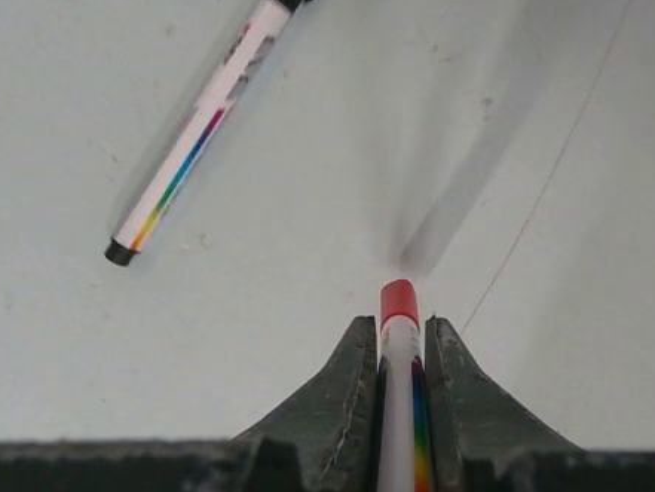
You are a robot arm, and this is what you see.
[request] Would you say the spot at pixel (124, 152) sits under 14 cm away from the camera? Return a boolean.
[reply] False
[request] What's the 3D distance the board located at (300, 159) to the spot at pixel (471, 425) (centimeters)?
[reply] 15.0 cm
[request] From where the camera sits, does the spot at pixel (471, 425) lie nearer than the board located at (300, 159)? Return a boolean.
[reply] True
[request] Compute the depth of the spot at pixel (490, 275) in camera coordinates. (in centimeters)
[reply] 21.8 cm
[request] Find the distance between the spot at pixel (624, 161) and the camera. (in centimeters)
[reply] 20.9 cm
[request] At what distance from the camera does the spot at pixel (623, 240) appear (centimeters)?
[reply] 21.2 cm
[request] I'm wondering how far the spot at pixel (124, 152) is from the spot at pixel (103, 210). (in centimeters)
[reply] 2.1 cm
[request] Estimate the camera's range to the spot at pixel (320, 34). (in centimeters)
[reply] 21.3 cm
